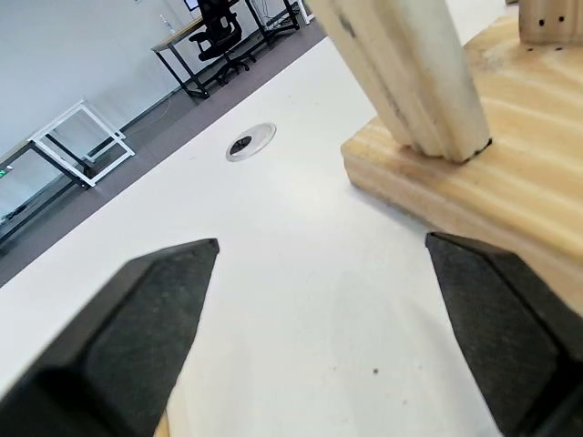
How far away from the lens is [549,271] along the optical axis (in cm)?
9.4

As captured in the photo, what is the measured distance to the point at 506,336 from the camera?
0.060 m

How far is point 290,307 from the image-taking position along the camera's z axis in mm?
161

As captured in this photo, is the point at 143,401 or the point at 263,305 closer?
the point at 143,401

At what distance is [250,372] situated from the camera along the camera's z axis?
14.5 centimetres

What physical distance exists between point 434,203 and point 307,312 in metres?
0.086

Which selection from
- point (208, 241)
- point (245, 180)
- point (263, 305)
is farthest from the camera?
point (245, 180)

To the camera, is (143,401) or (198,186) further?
(198,186)

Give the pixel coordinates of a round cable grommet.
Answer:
[250, 142]

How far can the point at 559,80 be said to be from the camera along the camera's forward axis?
131 millimetres

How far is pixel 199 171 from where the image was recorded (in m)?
0.332

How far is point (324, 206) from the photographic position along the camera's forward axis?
0.664 feet

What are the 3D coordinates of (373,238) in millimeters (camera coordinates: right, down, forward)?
(44, 3, 165)

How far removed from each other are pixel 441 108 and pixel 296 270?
0.378 feet

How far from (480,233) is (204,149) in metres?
0.341

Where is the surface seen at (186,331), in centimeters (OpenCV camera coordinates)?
(-3.1, 2.7, 7.6)

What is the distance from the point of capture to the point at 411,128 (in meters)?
0.128

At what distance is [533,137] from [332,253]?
0.109 m
